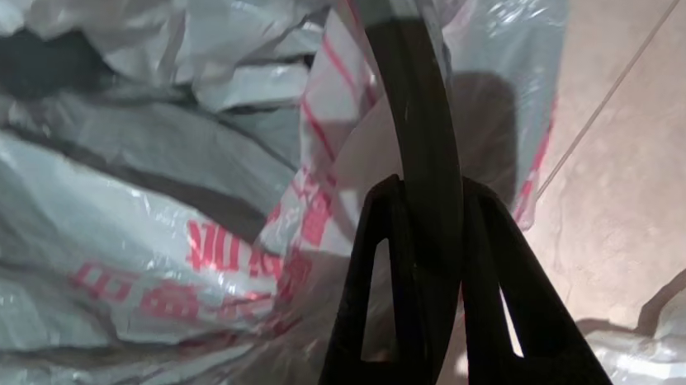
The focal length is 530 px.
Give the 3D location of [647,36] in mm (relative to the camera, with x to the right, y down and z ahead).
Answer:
(240, -123, 398)

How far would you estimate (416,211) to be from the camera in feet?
0.361

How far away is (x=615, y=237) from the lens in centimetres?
38.7

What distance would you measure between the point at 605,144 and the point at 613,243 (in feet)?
0.253

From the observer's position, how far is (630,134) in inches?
15.45

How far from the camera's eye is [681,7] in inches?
15.64

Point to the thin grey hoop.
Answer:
[427, 124]

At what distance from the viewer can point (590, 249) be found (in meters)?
0.389

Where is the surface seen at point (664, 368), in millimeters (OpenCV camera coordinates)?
(213, 116, 325)

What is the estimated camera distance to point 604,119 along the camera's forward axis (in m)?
0.396

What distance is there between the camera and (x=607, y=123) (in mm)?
395

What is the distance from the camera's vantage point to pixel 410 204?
111mm

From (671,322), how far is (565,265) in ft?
0.269
